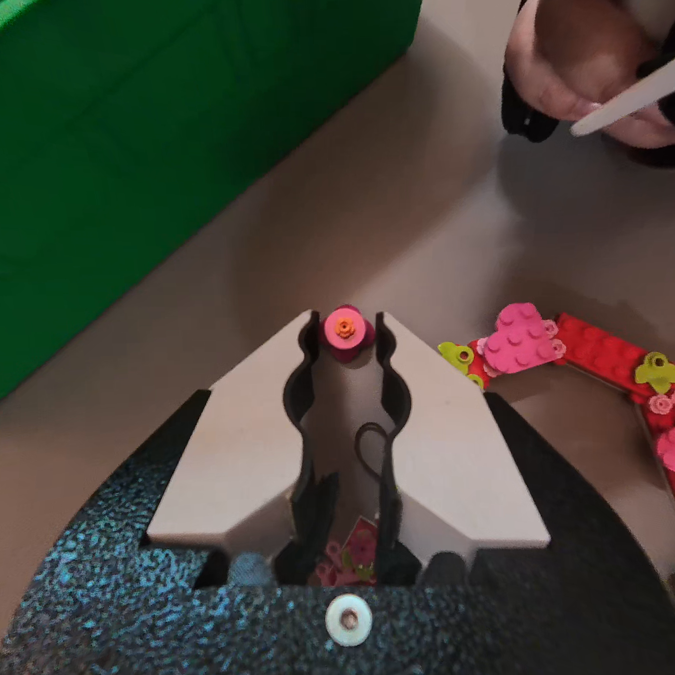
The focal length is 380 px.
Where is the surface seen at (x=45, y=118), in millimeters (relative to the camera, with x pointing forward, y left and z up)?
(91, 66, 49)

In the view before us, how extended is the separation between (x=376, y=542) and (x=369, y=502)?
0.056 ft

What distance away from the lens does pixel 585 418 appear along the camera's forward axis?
14.9cm

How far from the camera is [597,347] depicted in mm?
143

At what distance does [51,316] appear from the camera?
0.482ft

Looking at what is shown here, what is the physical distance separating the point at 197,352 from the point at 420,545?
0.415 feet

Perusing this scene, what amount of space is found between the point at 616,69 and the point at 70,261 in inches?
6.81

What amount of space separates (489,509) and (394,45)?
0.187m

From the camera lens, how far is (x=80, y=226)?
12.4 cm

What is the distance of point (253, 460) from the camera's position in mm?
76

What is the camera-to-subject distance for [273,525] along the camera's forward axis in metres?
0.067

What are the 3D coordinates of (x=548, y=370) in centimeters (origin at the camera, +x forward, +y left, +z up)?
(15.3, -8.6, -1.4)

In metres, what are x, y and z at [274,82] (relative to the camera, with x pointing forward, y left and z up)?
(0.136, 0.021, 0.086)

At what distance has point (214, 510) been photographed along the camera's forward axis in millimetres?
66

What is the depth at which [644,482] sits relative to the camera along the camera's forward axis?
143mm

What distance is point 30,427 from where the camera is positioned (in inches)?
6.47

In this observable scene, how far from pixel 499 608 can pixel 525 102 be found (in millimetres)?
153

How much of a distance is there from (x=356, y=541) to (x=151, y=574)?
0.094 metres
